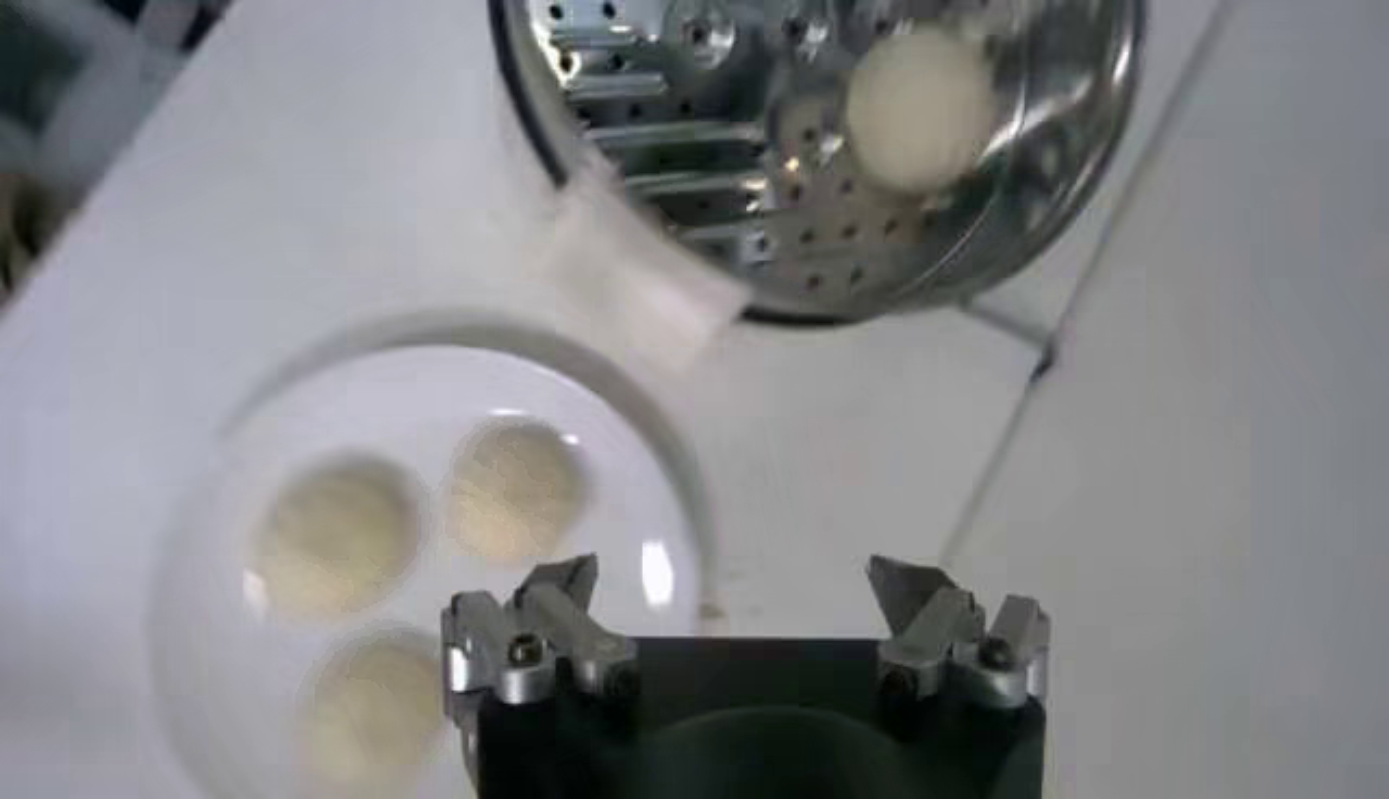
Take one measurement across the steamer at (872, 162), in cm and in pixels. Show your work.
Actual span ≈ 25.1 cm
Edges: (543, 162), (1110, 162)
Apparent span = 1110 − 543 = 567 px
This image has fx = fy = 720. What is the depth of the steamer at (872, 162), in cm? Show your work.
Distance = focal length × actual span / apparent span = 720 × 25.1 / 567 = 31.9 cm
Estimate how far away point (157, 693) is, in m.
0.403
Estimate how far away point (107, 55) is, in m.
0.801
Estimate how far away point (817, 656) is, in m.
0.163
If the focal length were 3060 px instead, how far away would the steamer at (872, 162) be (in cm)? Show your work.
Distance = focal length × actual span / apparent span = 3060 × 25.1 / 567 = 135.5 cm
